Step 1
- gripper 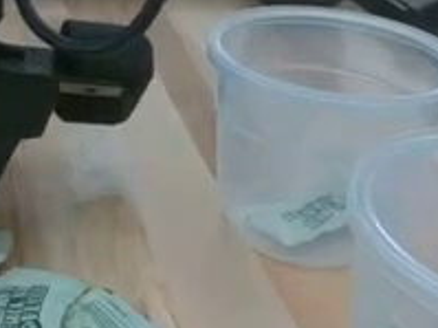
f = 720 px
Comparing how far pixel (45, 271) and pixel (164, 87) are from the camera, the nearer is pixel (45, 271).
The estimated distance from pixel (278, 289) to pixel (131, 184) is 11 centimeters.
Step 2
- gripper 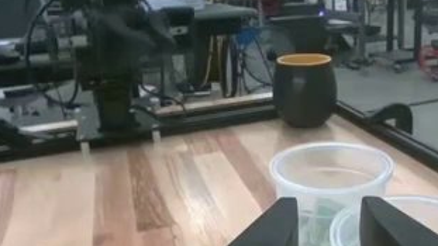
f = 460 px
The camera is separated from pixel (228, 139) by 73 centimeters.
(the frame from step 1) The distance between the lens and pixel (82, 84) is 33 centimeters.
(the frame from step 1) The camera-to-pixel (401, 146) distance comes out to 22 centimeters.
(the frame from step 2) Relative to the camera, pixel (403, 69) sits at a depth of 420 centimeters.
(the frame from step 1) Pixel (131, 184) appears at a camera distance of 37 centimeters.
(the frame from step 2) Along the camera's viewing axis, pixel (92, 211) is 55 centimeters out.
